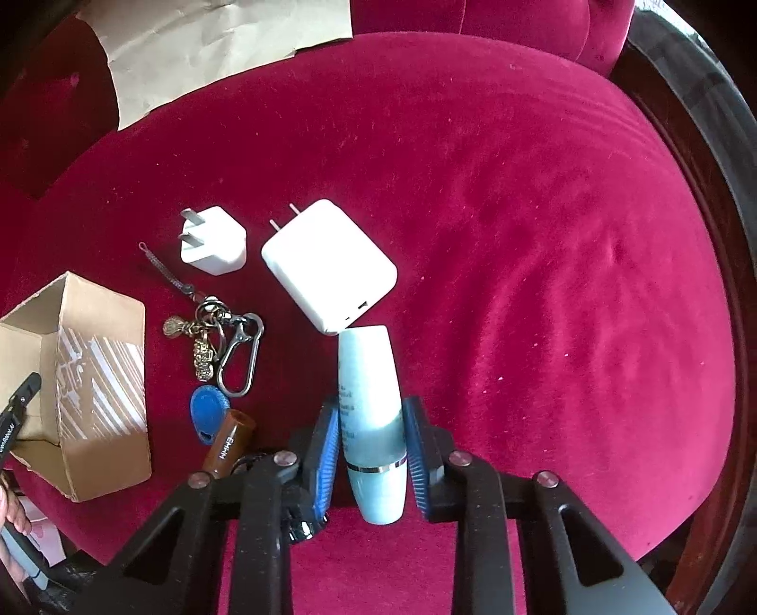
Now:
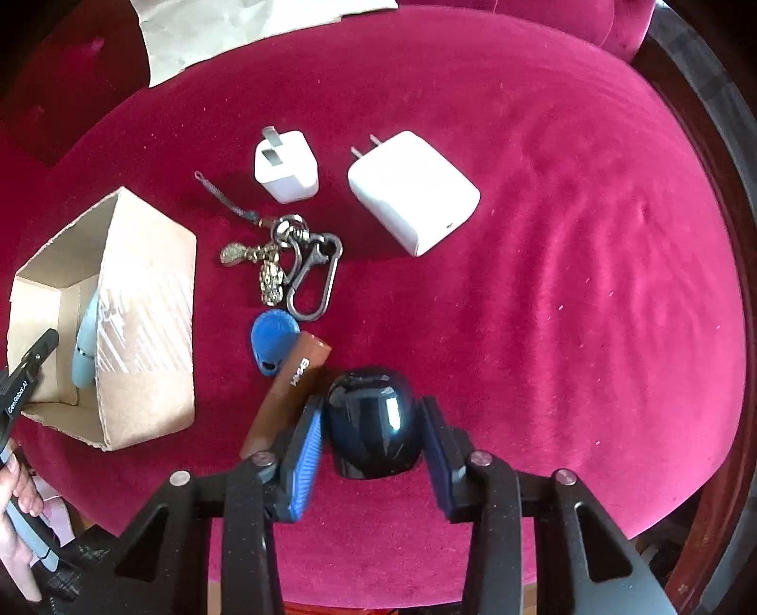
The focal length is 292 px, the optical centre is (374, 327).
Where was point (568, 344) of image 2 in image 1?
[507, 417]
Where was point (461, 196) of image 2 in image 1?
[375, 272]
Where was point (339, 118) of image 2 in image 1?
[271, 178]
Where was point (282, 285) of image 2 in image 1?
[212, 362]
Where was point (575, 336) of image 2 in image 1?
[516, 408]
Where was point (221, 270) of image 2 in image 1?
[166, 341]
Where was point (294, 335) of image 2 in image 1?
[224, 411]
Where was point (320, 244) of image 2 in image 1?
[242, 323]
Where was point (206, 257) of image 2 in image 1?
[153, 326]
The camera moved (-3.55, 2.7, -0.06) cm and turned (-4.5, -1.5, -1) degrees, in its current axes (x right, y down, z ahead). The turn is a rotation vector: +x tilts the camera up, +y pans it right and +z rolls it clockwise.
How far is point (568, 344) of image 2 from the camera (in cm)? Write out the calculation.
In image 1: (507, 417)
Lens distortion: too large to triangulate
Depth: about 13.3 cm
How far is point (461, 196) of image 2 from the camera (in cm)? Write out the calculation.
In image 1: (375, 272)
Lens distortion: too large to triangulate
Depth: about 11.4 cm
